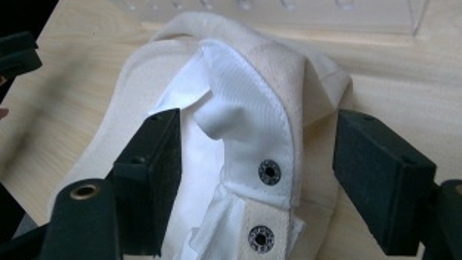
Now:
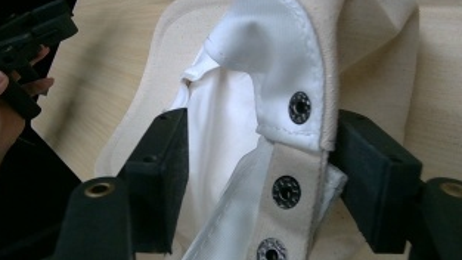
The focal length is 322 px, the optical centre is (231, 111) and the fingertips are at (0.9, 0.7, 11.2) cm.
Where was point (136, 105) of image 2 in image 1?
[97, 141]
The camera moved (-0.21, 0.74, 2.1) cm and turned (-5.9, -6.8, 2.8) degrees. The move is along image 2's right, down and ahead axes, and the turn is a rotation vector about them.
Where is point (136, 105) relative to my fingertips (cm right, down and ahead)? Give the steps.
Same point in image 1: (97, 141)
Lens distortion: small
Corrected for the turn = (97, 141) rotated by (5.9, 6.8, -2.8) degrees = (141, 112)
Shift in y = 112 − 105 = 7 px, too small to triangulate
Depth ≈ 30.4 cm
Right of the camera = (x − centre x) × depth / focal length = (136 − 231) × 30.4 / 322 = -9.0 cm
Down from the camera = (y − centre y) × depth / focal length = (105 − 111) × 30.4 / 322 = -0.6 cm
From the fingertips = (right, down, depth) − fingertips = (-9.0, -0.6, 30.4) − (0.9, 0.7, 11.2) = (-9.9, -1.3, 19.2) cm
Would the fingertips close on that exact spot? no
